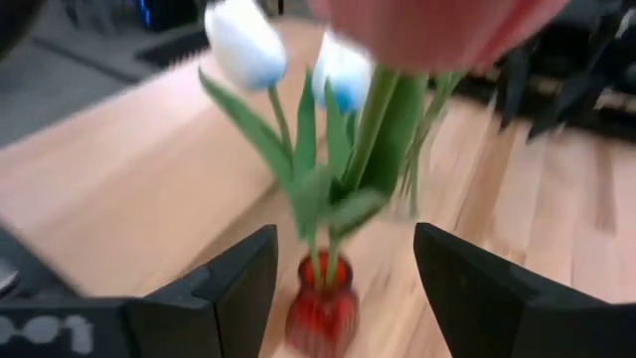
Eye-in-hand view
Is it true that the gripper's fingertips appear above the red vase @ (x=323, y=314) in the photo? yes
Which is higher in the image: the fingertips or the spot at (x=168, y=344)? the fingertips
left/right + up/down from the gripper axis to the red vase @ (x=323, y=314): left by 8 millimetres; down by 116 millimetres
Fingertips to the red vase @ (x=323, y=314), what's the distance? 147 millimetres
